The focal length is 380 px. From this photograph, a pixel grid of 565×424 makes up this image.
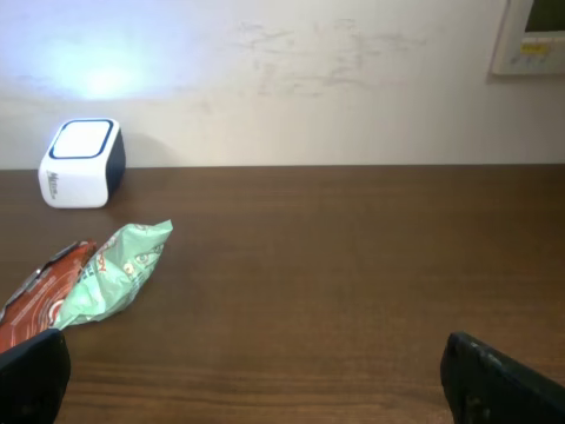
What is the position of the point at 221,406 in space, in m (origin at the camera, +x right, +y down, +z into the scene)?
(-0.042, 0.135, 0.262)

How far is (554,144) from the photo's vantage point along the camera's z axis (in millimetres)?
645

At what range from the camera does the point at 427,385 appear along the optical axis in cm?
28.4

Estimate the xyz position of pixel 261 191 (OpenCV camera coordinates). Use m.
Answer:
(-0.031, -0.030, 0.552)

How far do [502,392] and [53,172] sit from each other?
1.740ft

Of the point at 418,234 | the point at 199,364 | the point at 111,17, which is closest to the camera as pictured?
the point at 199,364

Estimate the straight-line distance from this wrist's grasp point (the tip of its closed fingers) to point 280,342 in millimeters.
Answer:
231

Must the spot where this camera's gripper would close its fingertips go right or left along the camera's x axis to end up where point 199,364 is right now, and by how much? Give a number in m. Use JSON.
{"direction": "left", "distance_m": 0.057}

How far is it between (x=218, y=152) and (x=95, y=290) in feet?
1.15

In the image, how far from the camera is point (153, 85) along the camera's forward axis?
1.848ft

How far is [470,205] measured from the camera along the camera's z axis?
52.7cm

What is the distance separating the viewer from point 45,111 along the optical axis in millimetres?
570

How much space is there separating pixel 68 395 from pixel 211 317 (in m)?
0.12

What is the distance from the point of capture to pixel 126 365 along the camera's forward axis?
28.7cm

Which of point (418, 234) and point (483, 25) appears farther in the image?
point (483, 25)

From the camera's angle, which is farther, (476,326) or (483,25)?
(483,25)

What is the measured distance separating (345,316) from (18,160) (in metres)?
0.59

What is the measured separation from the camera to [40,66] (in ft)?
1.77

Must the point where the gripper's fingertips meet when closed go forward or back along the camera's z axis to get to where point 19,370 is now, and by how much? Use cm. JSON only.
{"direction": "back", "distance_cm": 2.2}

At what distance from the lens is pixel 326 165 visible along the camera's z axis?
638 mm

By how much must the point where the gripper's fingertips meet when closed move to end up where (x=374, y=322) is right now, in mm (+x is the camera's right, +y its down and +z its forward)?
(87, 61, 243)

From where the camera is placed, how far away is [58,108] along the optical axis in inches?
22.45

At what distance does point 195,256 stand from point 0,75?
1.433 ft

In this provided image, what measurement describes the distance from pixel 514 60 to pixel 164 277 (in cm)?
56.3

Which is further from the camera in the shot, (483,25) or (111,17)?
(483,25)

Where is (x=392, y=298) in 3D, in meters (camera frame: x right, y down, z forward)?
(0.102, 0.081, 0.364)

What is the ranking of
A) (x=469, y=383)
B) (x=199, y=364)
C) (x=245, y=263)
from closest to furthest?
1. (x=469, y=383)
2. (x=199, y=364)
3. (x=245, y=263)
